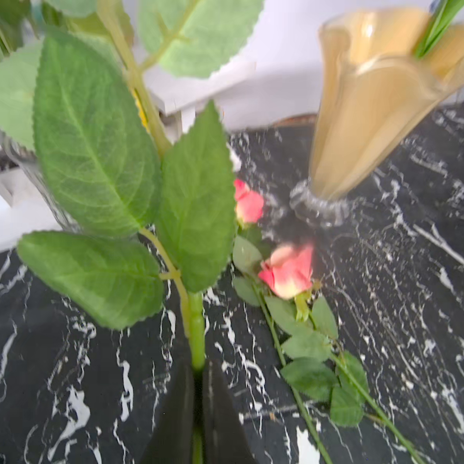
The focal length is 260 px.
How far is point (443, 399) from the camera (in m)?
0.274
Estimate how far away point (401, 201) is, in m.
0.420
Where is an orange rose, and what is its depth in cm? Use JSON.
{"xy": [286, 269], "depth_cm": 30.0}
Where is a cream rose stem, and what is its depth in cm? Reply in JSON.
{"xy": [258, 294], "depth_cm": 32.9}
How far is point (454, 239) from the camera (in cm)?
37.9
